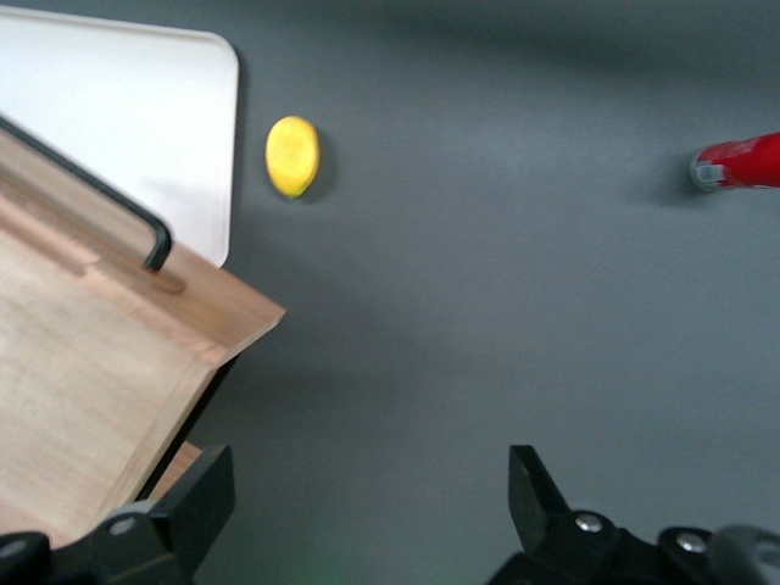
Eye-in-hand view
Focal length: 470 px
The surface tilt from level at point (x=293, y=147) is 5°.
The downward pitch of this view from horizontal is 80°.
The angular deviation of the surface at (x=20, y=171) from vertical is 33°.
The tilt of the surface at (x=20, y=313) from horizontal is 8°.
